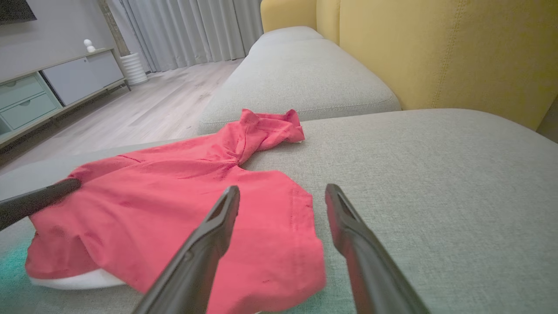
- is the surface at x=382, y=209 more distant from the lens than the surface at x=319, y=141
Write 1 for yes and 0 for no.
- 0
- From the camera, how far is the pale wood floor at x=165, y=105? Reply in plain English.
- The camera is separated from the pale wood floor at x=165, y=105 by 1.896 m.
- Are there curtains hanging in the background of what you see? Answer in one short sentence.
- Yes, grey curtains hang in the background.
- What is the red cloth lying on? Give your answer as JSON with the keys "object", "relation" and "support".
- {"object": "red cloth", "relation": "on", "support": "grey sofa seat"}
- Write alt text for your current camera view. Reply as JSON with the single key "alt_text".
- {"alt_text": "A robot gripper's view of a crumpled fabric item on a couch in a living room, with a cabinet and curtains in the background."}
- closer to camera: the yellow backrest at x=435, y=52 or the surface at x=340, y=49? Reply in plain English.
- Depth-wise, of the yellow backrest at x=435, y=52 and the surface at x=340, y=49, the nearer is the yellow backrest at x=435, y=52.
